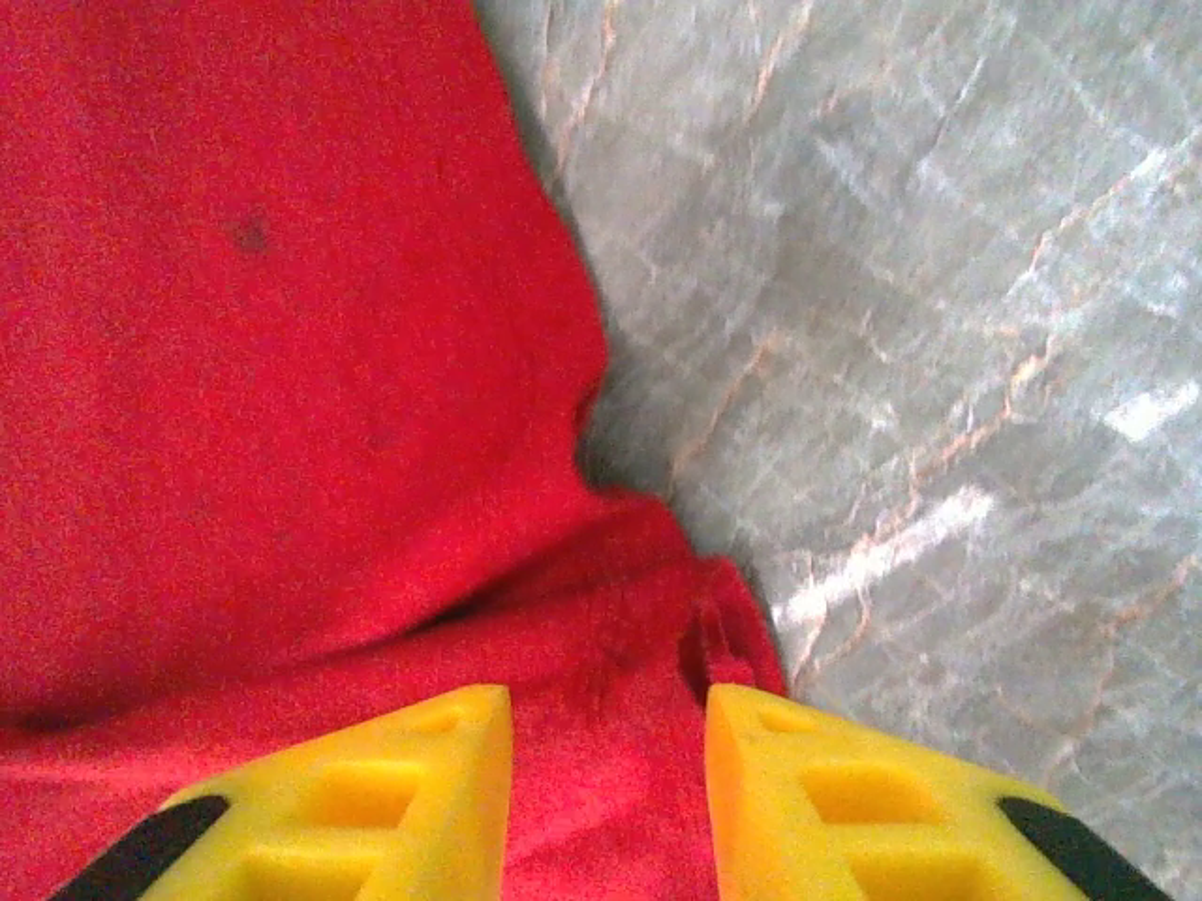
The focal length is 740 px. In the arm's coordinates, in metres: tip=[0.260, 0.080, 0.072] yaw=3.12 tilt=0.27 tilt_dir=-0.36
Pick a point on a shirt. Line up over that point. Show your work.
Shirt: at (284, 376)
Where the gripper would land: (687, 518)
Offset right in the image ≈ -0.085 m
Offset up in the image ≈ 0.024 m
Image right, in the arm's axes = (cos(yaw), sin(yaw)) = (cos(3.12), sin(3.12)) = (-1.000, 0.022)
Image up, in the arm's axes = (-sin(yaw), cos(yaw)) = (-0.022, -1.000)
Move = offset right × image right + offset up × image up = -0.085 × (-1.000, 0.022) + 0.024 × (-0.022, -1.000) = (0.084, -0.026) m
Target = tip + move = (0.260, 0.080) + (0.084, -0.026) = (0.344, 0.054) m
Distance to move = √(0.084² + (-0.026)²) = 0.088 m
Lined up before moving (within 0.02 m)? 0.088 ≥ 0.02, so no
